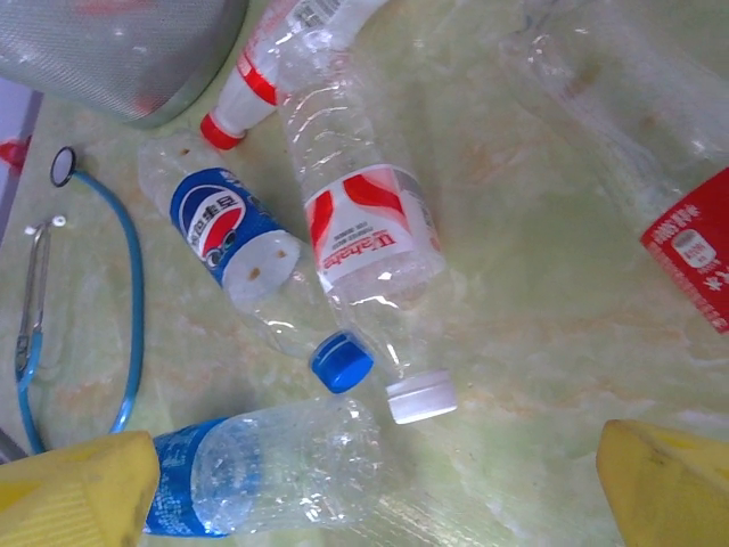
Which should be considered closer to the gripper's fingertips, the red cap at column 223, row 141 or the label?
the label
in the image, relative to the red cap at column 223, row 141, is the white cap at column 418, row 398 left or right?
right
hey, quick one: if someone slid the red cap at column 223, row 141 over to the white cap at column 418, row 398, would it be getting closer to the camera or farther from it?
closer
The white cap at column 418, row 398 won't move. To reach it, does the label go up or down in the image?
down
